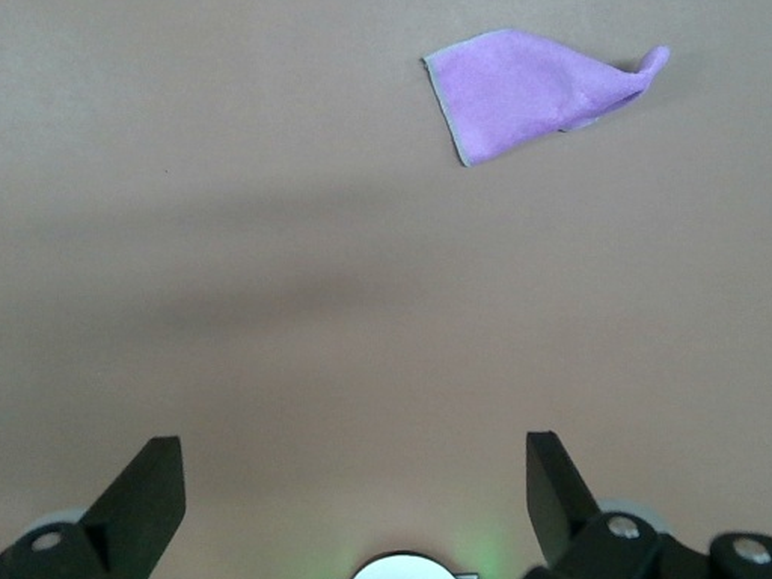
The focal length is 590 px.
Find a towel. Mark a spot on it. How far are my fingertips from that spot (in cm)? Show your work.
Where the fingertips would meet: pixel (357, 442), depth ≈ 16.4 cm
Towel: pixel (528, 94), depth ≈ 58.3 cm
Forward = object depth - fingertip depth = 58.3 - 16.4 = 41.9 cm
Right of the fingertips ≈ 14.3 cm
Down from the fingertips ≈ -19.6 cm
Total distance = √(forward² + right² + down²) = √(41.9² + 14.3² + (-19.6)²) = 48.4 cm
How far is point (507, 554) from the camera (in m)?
0.705
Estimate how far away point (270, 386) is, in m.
0.662
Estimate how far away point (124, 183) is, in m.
0.613
